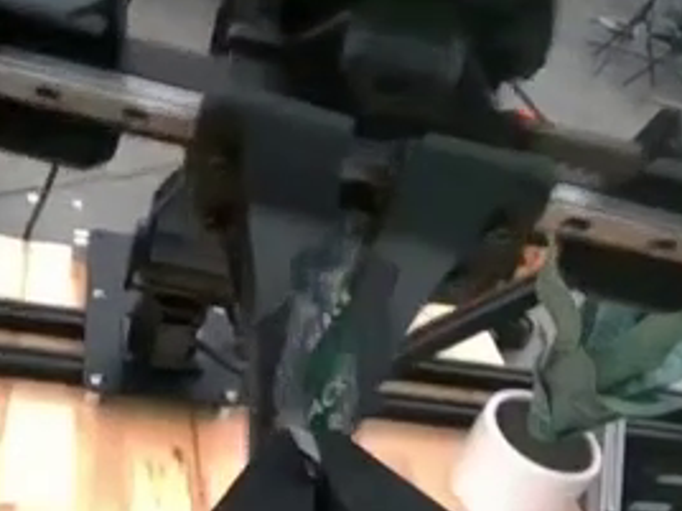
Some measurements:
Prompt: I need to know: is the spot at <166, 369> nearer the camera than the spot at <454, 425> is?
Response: Yes

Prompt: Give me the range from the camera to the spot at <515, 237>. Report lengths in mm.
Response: 176

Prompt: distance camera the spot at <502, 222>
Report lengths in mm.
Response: 174

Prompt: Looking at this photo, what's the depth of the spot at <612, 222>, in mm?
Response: 192

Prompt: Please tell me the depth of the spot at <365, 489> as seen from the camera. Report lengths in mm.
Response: 85

